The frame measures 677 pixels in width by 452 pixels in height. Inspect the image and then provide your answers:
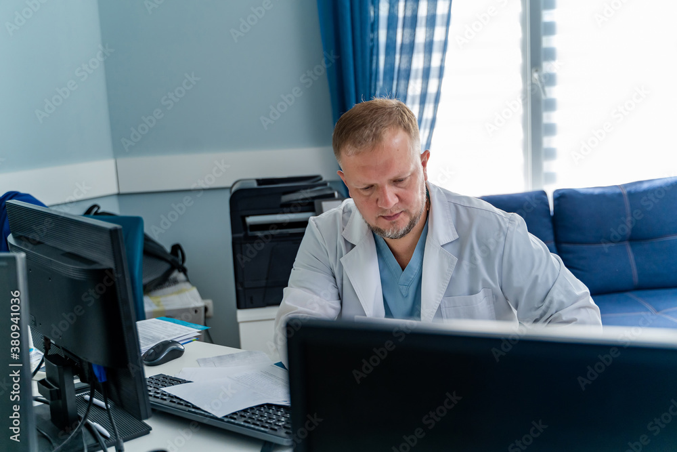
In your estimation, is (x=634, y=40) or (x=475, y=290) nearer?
(x=475, y=290)

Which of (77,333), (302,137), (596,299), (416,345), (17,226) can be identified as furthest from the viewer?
(302,137)

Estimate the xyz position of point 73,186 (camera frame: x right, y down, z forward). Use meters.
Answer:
(-1.30, -0.20, 2.64)

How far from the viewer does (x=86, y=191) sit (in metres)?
2.74

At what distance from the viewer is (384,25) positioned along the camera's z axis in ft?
9.41

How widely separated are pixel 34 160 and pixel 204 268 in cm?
104

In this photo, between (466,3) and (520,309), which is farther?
(466,3)

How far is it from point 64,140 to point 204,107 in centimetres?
73

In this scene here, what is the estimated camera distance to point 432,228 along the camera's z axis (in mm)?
1493

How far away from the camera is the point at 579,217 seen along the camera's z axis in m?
2.62

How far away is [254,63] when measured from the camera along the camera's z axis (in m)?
2.97

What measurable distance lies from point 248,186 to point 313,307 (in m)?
1.22

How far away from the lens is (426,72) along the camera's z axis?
2898 millimetres

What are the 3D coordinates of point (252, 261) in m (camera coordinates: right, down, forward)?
(-0.38, 0.16, 2.38)

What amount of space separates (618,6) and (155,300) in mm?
2911

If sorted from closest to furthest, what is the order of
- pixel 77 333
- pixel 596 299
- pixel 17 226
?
pixel 77 333 < pixel 17 226 < pixel 596 299

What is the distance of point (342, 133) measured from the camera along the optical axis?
1.41 metres

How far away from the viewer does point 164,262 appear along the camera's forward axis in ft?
8.99

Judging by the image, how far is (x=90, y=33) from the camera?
9.14 ft

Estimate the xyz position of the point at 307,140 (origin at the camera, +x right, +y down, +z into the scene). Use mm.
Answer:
(-179, -486, 3064)

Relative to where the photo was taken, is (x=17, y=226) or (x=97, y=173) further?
(x=97, y=173)

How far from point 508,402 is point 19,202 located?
3.39 feet

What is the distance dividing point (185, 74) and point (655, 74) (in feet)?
8.55
